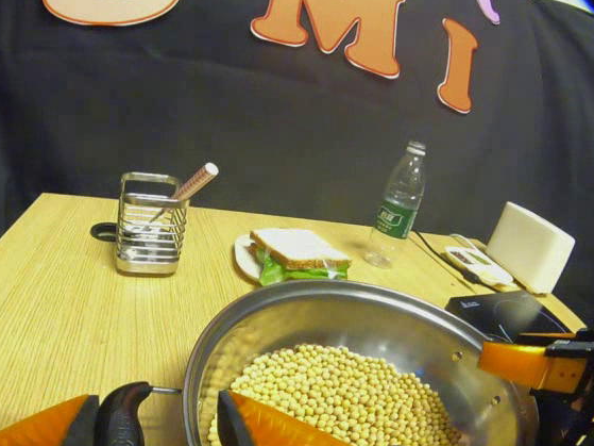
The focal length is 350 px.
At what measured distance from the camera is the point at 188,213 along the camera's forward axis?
0.537 meters

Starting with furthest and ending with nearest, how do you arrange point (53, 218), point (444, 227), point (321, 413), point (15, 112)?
point (444, 227) > point (15, 112) > point (53, 218) > point (321, 413)

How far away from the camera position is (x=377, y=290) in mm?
312

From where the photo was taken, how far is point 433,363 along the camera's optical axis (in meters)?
0.291

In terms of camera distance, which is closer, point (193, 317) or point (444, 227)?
point (193, 317)

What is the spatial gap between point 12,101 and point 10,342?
585mm

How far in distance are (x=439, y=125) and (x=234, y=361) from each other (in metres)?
0.810

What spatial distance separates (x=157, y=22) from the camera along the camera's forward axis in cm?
49.7

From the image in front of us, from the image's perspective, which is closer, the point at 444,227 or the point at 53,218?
the point at 53,218

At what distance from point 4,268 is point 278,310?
26.9 cm

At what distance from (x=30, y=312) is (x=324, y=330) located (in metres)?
0.261

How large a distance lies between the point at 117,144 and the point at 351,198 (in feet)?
1.735

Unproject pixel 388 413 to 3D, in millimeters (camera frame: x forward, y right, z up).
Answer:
(233, 93, -167)

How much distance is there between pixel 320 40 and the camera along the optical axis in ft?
2.024

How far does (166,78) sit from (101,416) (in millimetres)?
625

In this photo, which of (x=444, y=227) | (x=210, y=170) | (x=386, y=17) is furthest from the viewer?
(x=444, y=227)

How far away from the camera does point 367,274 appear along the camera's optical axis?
528mm

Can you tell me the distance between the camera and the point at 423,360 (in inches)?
11.65

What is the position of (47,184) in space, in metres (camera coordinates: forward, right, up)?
(0.551, -0.499, 0.097)

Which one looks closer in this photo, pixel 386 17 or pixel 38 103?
pixel 38 103

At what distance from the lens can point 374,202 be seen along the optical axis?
822 millimetres

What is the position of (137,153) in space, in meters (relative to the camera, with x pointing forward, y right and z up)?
(0.595, -0.301, 0.158)

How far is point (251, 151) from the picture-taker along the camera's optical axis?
0.669m
